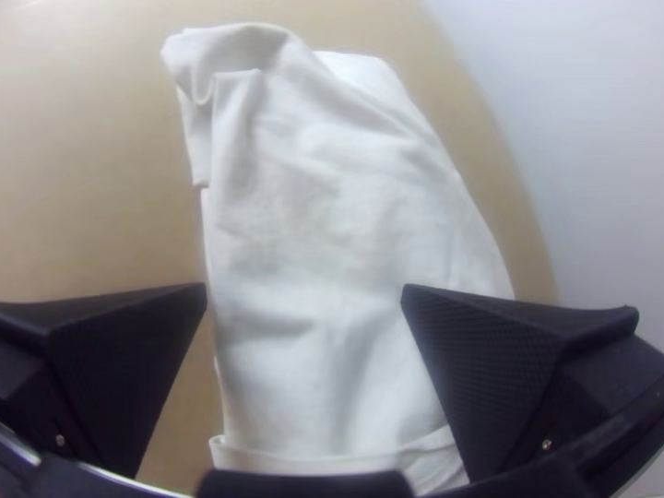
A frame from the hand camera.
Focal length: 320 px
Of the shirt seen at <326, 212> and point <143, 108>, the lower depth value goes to the shirt seen at <326, 212>.
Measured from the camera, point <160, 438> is 128 mm away.
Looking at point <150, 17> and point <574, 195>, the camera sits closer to point <150, 17>.
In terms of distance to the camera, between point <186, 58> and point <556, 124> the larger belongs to point <556, 124>.
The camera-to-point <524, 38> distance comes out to 362 mm.
